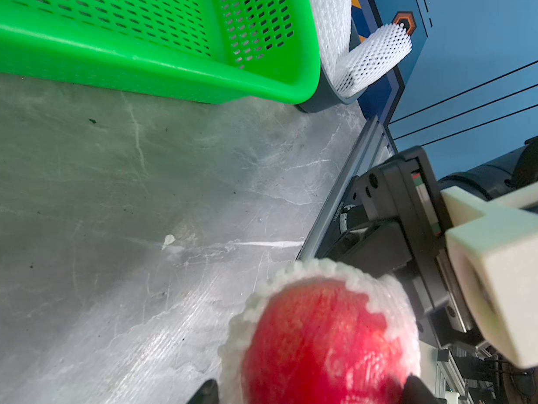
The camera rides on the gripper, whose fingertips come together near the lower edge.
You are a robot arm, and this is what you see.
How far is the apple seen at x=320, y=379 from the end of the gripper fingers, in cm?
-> 0.9 cm.
